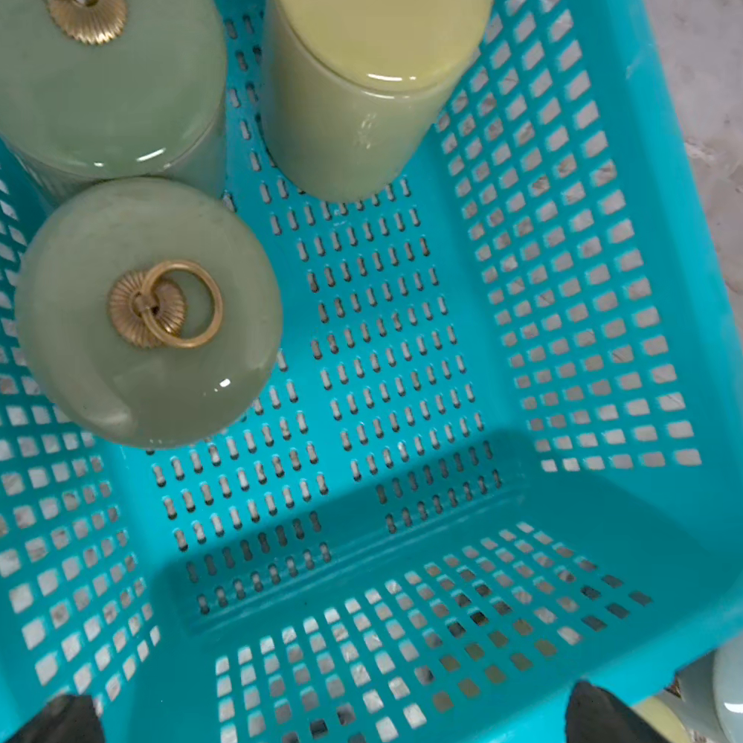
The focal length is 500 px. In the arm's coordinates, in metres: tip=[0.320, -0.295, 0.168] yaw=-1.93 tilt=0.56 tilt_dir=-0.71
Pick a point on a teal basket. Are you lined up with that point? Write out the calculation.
Teal basket: at (329, 599)
Where the gripper would land: (269, 561)
Offset right in the picture ≈ 0.028 m
Offset up in the picture ≈ -0.016 m
Picture right, in the arm's axes = (cos(yaw), sin(yaw)) = (cos(-1.93), sin(-1.93)) = (-0.352, -0.936)
Picture up, in the arm's axes = (-sin(yaw), cos(yaw)) = (0.936, -0.352)
Move = offset right · picture right + offset up · picture up = 0.028 · (-0.352, -0.936) + (-0.016) · (0.936, -0.352) = (-0.025, -0.021) m
Target = tip + move = (0.320, -0.295) + (-0.025, -0.021) = (0.295, -0.316) m
Length of the move = √((-0.025)² + (-0.021)²) = 0.033 m
Lined up (within 0.02 m)? 0.033 ≥ 0.02, so no
